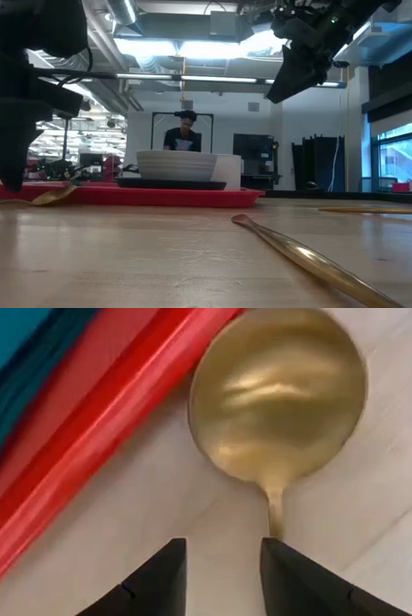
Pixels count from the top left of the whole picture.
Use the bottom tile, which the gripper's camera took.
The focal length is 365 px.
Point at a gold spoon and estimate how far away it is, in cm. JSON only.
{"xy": [276, 391], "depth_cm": 10.3}
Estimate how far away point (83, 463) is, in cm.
10.4
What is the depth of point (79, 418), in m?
0.117
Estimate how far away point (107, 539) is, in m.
0.129
